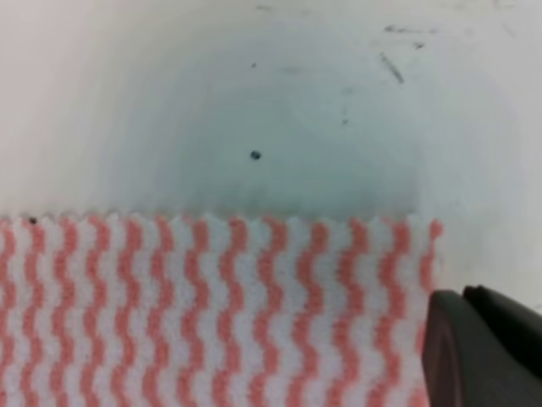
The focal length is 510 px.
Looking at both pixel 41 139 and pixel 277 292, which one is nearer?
pixel 277 292

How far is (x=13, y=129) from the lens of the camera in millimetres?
221

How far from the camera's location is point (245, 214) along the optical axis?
0.630ft

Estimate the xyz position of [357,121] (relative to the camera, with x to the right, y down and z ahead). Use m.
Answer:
(0.034, -0.035, 0.184)

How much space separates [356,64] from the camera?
0.608 feet

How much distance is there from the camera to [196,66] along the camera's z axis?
201mm

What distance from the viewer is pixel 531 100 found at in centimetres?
17.0

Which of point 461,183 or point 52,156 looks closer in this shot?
point 461,183

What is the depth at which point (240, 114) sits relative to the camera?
19.5cm

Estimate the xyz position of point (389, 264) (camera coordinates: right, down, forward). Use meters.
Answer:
(0.042, 0.015, 0.169)

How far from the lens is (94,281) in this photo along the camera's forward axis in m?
0.196

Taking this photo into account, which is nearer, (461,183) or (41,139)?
(461,183)

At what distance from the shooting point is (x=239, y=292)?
0.180 m

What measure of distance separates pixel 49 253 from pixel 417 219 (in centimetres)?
13.9

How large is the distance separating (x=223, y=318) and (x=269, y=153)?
62 mm

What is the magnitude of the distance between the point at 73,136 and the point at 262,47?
0.086m

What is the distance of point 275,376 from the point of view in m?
0.176

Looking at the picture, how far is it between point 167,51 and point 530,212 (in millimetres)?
144

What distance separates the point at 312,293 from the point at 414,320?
3.4cm

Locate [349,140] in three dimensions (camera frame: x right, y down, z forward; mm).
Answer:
(31, -28, 185)

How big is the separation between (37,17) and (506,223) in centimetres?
20.1
